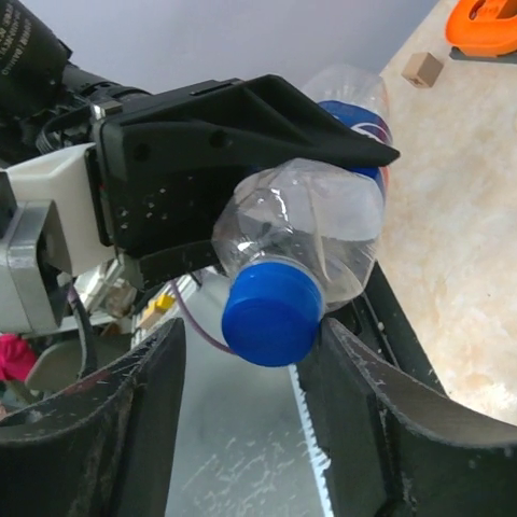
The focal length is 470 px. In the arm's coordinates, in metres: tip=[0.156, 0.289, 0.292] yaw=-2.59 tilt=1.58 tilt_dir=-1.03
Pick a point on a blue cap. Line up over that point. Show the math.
Blue cap: at (273, 311)
Going straight down, the gripper lands at: (252, 325)
Gap right in the picture ≈ 0.014 m
Gap up in the picture ≈ -0.004 m
Picture right, in the arm's axes = (cos(yaw), sin(yaw)) = (cos(-2.59), sin(-2.59)) = (-0.852, -0.524)
Picture up, in the arm's axes = (-sin(yaw), cos(yaw)) = (0.524, -0.852)
Move = gap right · picture right + gap up · picture up = 0.014 · (-0.852, -0.524) + (-0.004) · (0.524, -0.852) = (-0.014, -0.004) m
Goal = tip + move = (0.156, 0.289) + (-0.014, -0.004) = (0.142, 0.285) m
Distance to move = √((-0.014)² + (-0.004)²) = 0.015 m
Lined up before moving (within 0.02 m)? 0.015 < 0.02, so yes
